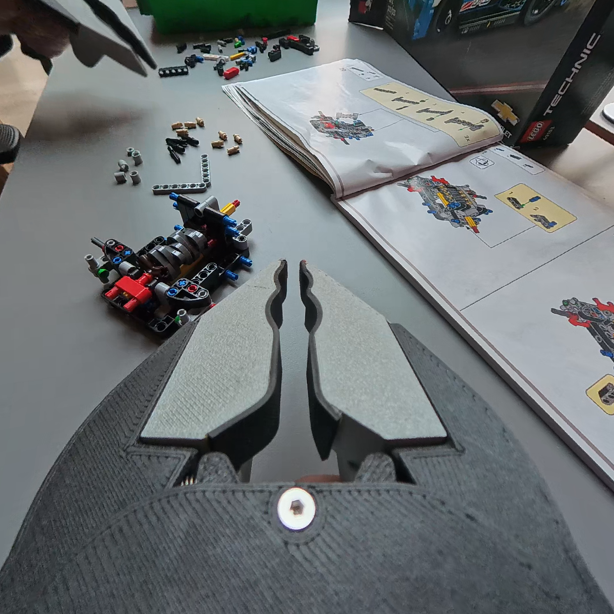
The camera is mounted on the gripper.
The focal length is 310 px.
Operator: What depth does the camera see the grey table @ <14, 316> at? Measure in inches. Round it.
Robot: ~8 inches
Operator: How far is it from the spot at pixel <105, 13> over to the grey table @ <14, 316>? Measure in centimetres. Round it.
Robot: ~32 centimetres
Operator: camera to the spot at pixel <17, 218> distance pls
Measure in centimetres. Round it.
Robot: ~25 centimetres
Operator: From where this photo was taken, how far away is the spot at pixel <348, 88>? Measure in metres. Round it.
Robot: ~0.38 metres
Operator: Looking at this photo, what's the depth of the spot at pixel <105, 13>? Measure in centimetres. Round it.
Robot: ~30 centimetres
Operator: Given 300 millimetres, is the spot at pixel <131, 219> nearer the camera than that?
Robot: yes
